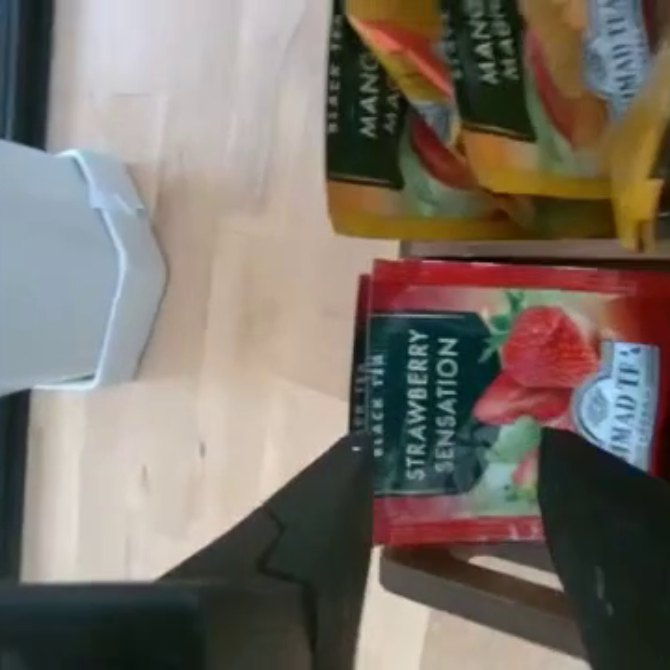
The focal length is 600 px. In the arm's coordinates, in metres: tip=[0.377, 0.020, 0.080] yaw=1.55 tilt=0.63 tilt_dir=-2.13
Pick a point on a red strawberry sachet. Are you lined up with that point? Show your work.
Red strawberry sachet: at (514, 350)
Where the gripper would land if lowered straight down: (452, 445)
Error right in the picture ~ 0.009 m
Error up in the picture ~ 0.017 m
Picture right, in the arm's axes = (cos(yaw), sin(yaw)) = (cos(1.55), sin(1.55)) = (0.021, 1.000)
Picture up, in the arm's axes = (-sin(yaw), cos(yaw)) = (-1.000, 0.021)
Move = error right * picture right + error up * picture up = 0.009 * (0.021, 1.000) + 0.017 * (-1.000, 0.021) = (-0.017, 0.009) m
Goal = tip + move = (0.377, 0.020) + (-0.017, 0.009) = (0.360, 0.029) m
Length of the move = sqrt((-0.017)**2 + 0.009**2) = 0.019 m
Lined up (within 0.02 m)? 0.019 < 0.02, so yes
